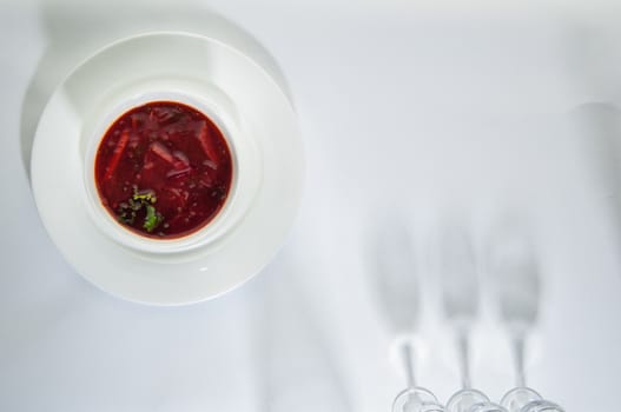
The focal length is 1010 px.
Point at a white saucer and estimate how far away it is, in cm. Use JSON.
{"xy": [192, 81], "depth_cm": 89.3}
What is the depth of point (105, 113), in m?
0.874
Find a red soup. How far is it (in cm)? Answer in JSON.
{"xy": [163, 170], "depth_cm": 88.2}
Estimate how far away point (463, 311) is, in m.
0.935
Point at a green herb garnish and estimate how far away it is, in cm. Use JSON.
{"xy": [137, 205], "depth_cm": 88.0}
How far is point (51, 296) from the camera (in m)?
0.911
